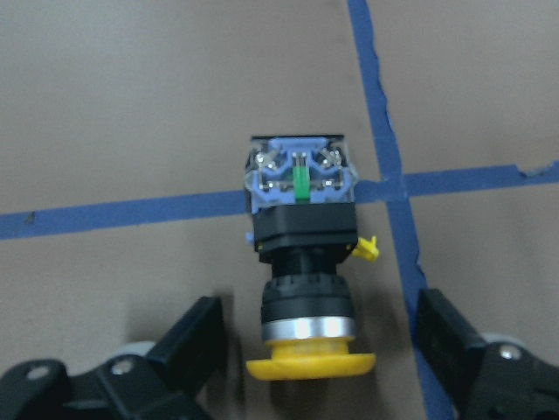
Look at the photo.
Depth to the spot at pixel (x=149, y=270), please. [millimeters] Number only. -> 147
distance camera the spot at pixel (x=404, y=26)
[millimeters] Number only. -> 186
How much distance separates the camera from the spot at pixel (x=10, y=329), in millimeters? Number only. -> 138
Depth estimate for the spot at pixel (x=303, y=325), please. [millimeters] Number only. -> 118
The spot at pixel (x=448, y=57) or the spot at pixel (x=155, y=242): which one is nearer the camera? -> spot at pixel (x=155, y=242)
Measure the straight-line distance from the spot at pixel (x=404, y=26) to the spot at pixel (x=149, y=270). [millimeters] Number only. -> 152
